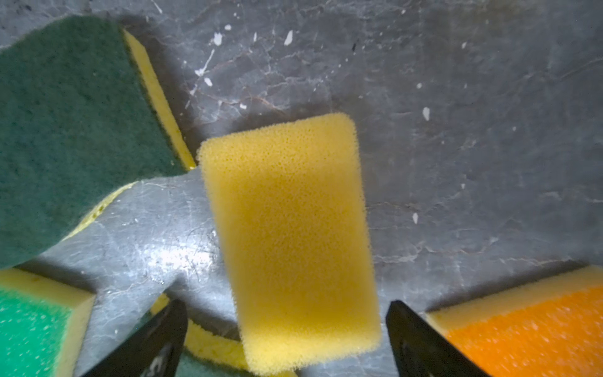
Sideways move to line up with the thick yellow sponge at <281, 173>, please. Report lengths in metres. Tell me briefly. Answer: About 0.005 m left.
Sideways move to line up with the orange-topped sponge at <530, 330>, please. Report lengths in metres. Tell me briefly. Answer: About 0.137 m right.
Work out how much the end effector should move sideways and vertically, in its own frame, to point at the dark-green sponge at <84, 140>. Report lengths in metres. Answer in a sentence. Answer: It's 0.089 m left and 0.065 m up in the gripper's frame.
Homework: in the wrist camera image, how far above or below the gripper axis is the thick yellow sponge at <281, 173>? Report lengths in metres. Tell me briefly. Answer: Approximately 0.053 m up.
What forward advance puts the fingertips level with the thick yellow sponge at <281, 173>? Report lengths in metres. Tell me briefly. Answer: About 0.022 m.
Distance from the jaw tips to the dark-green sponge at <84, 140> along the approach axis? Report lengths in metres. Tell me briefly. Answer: 0.027 m.
